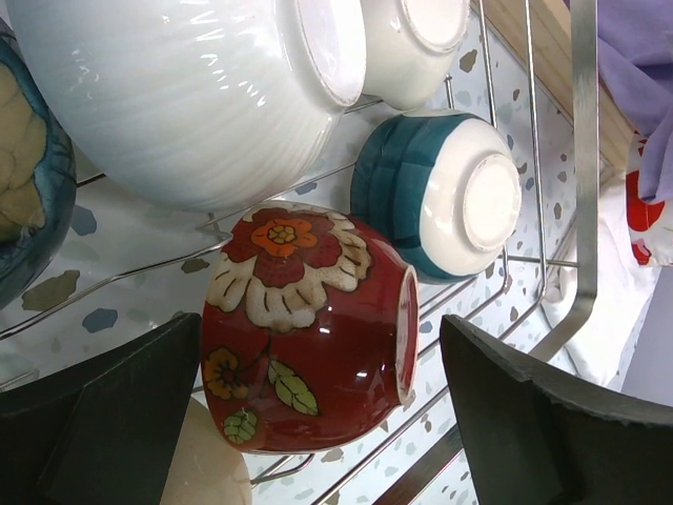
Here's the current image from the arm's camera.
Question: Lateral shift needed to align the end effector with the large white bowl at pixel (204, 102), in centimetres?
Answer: Left 2.9 cm.

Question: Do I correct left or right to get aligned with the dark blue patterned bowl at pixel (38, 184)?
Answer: Left.

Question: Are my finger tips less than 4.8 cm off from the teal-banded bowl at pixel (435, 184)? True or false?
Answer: False.

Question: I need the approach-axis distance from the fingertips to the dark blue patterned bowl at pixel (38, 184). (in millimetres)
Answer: 5 mm.

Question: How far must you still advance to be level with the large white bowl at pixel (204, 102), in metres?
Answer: 0.023 m.

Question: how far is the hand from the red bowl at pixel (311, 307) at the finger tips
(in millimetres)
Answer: 10 mm.

